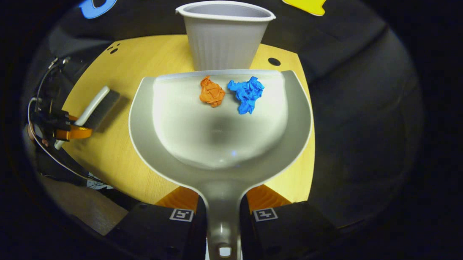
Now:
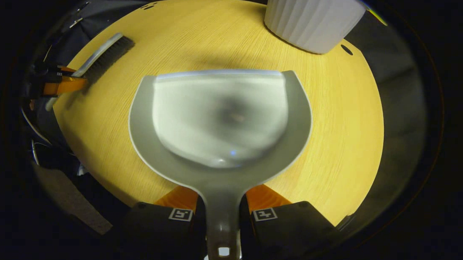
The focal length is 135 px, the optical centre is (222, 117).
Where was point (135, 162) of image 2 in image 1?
[136, 173]
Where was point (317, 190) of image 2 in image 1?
hidden
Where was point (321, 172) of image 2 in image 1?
hidden
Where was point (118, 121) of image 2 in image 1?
[122, 153]
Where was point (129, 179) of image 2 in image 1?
[134, 184]
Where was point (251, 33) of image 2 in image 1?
hidden
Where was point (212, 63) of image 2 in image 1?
hidden
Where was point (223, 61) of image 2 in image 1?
hidden
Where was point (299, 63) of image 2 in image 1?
hidden
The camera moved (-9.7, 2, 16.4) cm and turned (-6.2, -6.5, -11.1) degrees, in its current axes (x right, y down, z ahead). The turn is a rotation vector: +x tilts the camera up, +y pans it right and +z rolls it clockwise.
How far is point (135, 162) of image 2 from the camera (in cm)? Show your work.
Same point in image 1: (136, 173)
Lens distortion: too large to triangulate
Depth ≈ 16.1 cm
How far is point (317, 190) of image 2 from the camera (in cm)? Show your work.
Same point in image 1: hidden, so can't triangulate
Depth ≈ 13.8 cm
